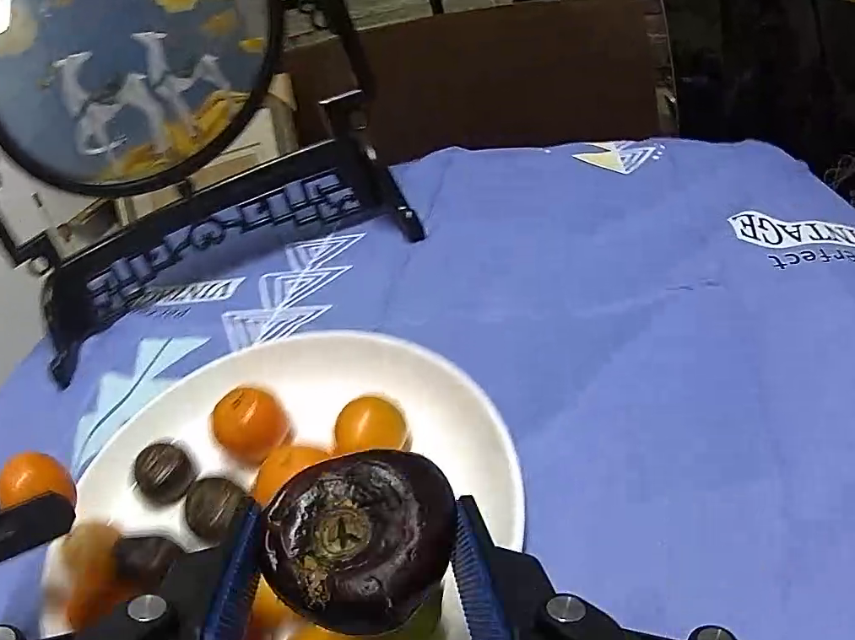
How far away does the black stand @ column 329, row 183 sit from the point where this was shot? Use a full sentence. The z-distance from the camera to the black stand @ column 329, row 183 is 0.495 m.
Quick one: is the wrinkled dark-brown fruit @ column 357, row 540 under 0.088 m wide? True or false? True.
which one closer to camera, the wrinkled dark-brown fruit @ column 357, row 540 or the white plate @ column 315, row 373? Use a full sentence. For the wrinkled dark-brown fruit @ column 357, row 540 versus the white plate @ column 315, row 373, closer to the camera is the wrinkled dark-brown fruit.
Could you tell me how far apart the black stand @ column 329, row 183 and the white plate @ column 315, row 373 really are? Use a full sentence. The distance separating the black stand @ column 329, row 183 and the white plate @ column 315, row 373 is roughly 0.262 m.
